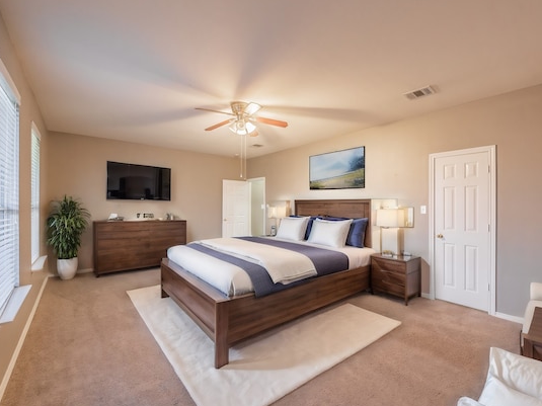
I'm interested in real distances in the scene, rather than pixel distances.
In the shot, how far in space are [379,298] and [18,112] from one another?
179 inches

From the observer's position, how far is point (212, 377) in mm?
2004

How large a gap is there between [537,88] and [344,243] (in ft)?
9.43

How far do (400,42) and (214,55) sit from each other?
1537mm

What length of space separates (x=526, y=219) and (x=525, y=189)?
1.07ft

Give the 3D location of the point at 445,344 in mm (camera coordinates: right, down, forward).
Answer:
(1644, 1336, 2368)

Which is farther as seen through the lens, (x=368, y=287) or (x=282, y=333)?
(x=368, y=287)

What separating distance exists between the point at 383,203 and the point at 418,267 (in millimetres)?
1069

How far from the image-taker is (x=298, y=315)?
2.79m

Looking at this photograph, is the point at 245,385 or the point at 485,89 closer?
the point at 245,385

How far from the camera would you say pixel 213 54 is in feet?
7.55

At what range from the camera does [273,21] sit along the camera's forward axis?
1.89 m

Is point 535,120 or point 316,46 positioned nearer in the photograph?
point 316,46

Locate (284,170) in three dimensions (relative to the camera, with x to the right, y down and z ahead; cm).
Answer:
(32, -74, 604)

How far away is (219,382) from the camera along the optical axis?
1.94m

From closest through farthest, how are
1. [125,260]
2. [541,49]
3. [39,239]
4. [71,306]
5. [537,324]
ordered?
[537,324] < [541,49] < [71,306] < [39,239] < [125,260]

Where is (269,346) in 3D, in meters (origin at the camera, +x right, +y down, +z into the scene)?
(0.00, 1.33, 2.41)

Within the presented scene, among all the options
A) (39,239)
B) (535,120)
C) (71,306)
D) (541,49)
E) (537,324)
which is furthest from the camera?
(39,239)

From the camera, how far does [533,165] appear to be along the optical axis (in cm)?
272

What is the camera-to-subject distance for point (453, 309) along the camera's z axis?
3.16 metres

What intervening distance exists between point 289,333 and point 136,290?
8.62 feet

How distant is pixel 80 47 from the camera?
228 cm

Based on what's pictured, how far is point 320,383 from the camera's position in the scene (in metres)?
1.91
